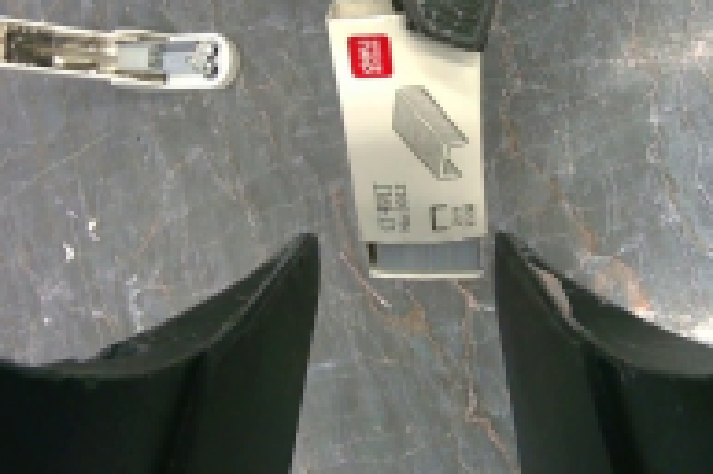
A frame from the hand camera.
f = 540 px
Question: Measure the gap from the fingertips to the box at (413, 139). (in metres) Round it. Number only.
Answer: 0.05

